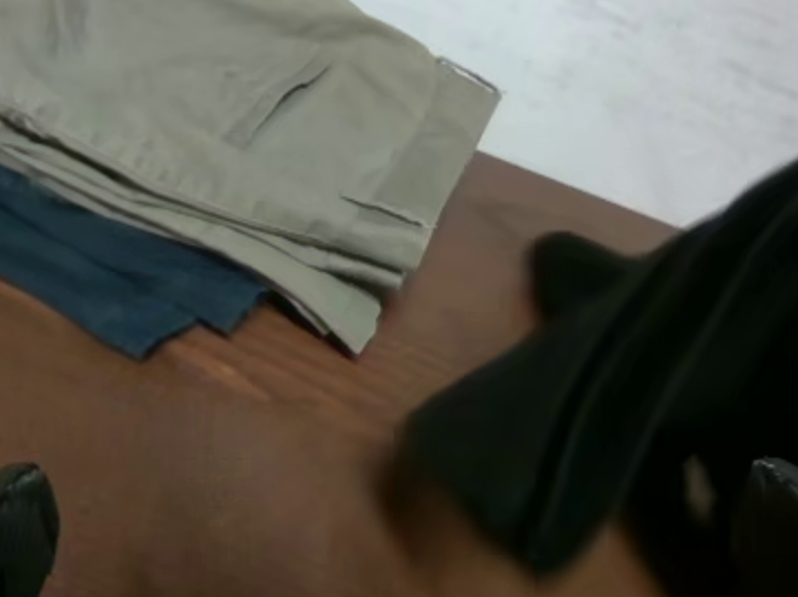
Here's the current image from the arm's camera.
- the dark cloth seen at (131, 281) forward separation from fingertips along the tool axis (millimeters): 208
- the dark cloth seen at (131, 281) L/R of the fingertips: left
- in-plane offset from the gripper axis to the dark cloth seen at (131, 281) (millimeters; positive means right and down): [-118, 82]
